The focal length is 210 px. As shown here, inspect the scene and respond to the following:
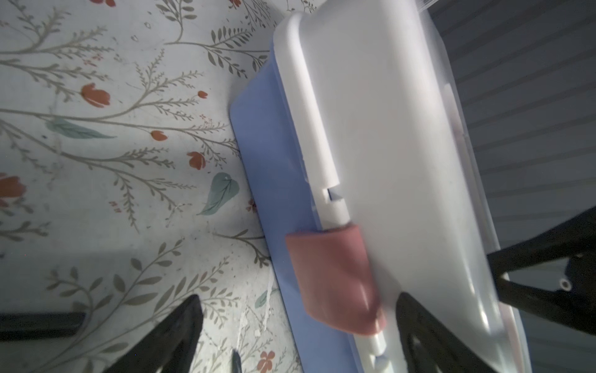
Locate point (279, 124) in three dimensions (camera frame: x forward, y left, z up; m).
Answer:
(0.125, 0.011, 0.034)

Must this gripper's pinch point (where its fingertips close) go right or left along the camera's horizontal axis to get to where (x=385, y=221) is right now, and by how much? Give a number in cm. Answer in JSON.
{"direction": "right", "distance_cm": 3.9}

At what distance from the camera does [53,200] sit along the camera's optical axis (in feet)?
0.30

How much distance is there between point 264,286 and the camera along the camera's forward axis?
156 mm

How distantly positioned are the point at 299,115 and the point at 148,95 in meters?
0.10

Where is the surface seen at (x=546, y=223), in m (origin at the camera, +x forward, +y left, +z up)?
(0.467, -0.554, -0.078)

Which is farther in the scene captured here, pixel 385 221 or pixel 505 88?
pixel 505 88

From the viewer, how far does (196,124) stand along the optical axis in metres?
0.14

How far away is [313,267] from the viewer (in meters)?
0.11

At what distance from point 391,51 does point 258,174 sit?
0.339 feet

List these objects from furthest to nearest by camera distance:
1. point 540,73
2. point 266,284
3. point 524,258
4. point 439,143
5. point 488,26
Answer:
1. point 488,26
2. point 540,73
3. point 266,284
4. point 524,258
5. point 439,143

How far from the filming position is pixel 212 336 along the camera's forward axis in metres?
0.12

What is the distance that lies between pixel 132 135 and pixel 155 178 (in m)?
0.03

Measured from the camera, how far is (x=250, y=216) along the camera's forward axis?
15.9cm

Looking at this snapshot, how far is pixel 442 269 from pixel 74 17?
0.682 feet

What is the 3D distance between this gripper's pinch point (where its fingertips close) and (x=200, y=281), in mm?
67

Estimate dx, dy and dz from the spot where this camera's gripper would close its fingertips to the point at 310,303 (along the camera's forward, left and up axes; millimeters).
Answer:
(28, -8, -13)

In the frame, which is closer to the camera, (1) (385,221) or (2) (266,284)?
(1) (385,221)

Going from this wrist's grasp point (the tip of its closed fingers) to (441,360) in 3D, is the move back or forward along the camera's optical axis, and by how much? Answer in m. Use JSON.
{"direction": "back", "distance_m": 0.028}

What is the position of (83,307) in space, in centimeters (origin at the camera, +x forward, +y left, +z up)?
(9.1, 9.4, -4.9)

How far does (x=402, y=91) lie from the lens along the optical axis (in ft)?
0.26

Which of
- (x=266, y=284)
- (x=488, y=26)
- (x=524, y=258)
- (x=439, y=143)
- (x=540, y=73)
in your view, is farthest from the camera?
(x=488, y=26)

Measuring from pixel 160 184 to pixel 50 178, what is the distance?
4.2cm

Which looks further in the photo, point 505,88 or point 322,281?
point 505,88

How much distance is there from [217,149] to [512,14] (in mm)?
701

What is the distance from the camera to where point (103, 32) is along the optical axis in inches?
4.56

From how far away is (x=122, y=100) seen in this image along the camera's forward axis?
0.12 meters
